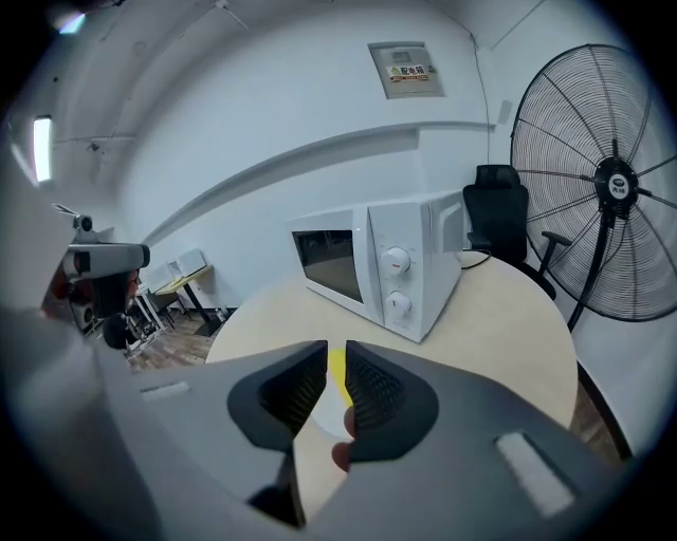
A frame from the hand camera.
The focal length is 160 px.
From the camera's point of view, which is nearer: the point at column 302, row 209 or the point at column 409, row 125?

the point at column 409, row 125

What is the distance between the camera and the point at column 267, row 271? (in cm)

about 161 centimetres

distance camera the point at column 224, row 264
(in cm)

about 168 centimetres

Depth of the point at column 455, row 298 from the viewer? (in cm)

about 35 centimetres

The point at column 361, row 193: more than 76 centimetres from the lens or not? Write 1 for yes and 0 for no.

1

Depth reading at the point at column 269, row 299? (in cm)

about 56 centimetres

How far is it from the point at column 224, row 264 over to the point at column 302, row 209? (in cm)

about 121 centimetres

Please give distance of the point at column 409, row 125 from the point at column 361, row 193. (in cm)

about 63 centimetres

